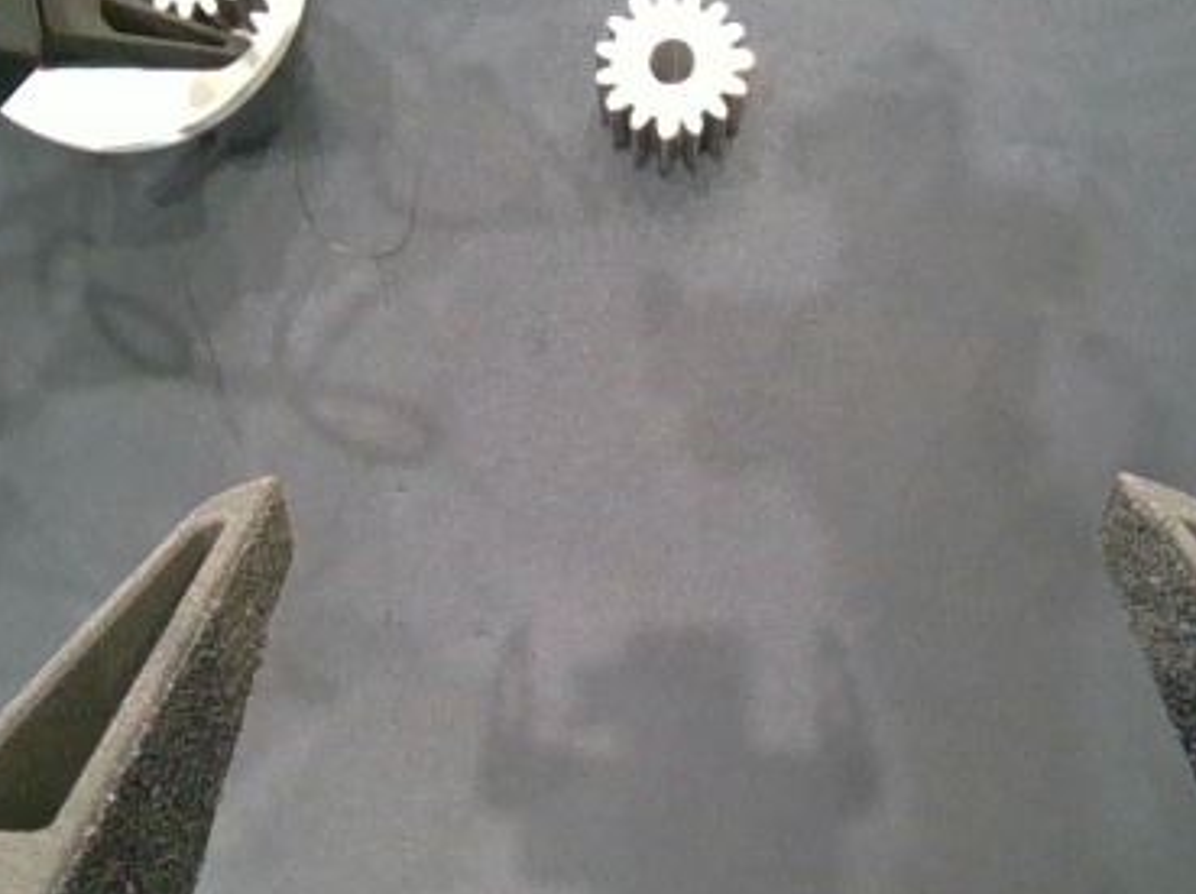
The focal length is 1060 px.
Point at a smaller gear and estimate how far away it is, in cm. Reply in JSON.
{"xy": [672, 56], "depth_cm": 34.5}
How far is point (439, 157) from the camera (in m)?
0.37
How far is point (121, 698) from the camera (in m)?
0.10
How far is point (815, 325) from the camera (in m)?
0.36
